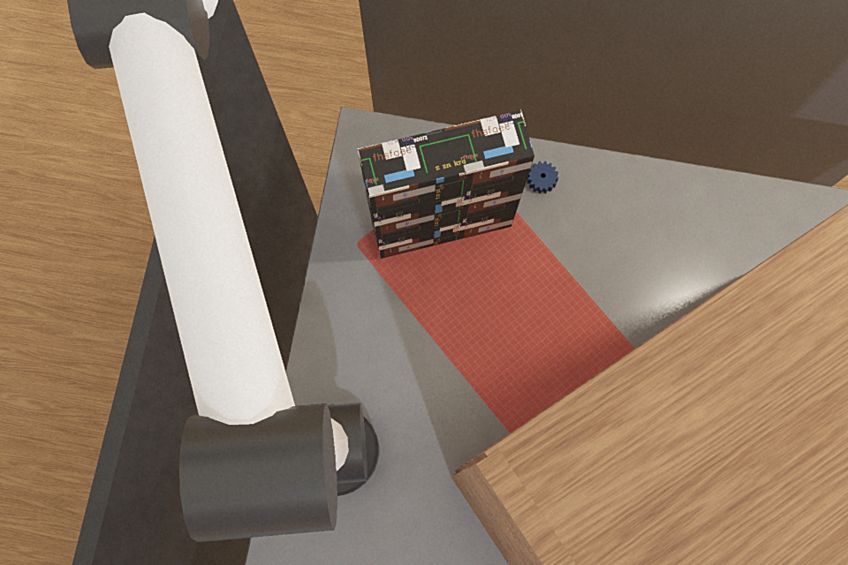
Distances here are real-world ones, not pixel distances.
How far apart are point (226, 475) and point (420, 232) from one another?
2.042 feet

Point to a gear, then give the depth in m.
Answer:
(544, 173), 1.271 m

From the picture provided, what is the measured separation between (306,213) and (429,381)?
0.68 m

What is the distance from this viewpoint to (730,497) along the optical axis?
599mm

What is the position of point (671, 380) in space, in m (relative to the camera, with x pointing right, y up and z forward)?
(0.168, -0.067, 0.616)

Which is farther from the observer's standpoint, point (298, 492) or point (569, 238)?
point (569, 238)

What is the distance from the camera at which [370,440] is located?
3.843ft

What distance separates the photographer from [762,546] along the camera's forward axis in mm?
592

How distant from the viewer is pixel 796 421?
61.0cm

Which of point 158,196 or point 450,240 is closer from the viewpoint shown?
point 158,196

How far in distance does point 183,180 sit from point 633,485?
39.4cm

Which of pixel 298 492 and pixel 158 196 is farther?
pixel 158 196

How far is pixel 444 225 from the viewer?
1179 millimetres

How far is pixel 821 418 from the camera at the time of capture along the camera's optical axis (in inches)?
24.04

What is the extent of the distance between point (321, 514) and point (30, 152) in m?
1.71

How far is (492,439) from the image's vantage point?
1.21m

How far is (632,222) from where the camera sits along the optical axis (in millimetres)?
1272

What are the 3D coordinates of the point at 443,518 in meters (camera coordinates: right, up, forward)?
(0.026, -0.307, 1.184)
